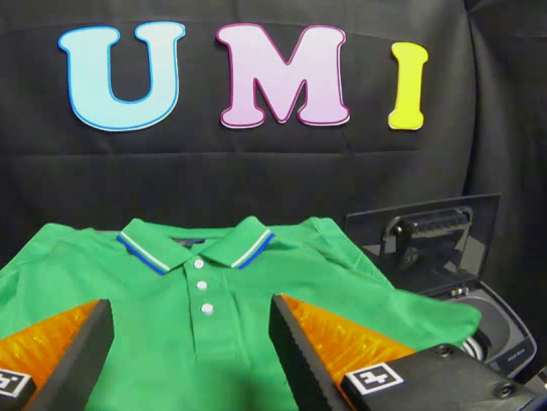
Prompt: Taking 400 mm as the threshold, is the green polo shirt seen at <196, 303> beyond it from the camera? Return a boolean.
Response: False

Prompt: Taking 300 mm as the threshold, is the surface at <114, 33> beyond it from the camera? Return a boolean.
Response: True

Prompt: Taking 300 mm as the threshold, is the surface at <41, 81> beyond it from the camera? Return a boolean.
Response: True

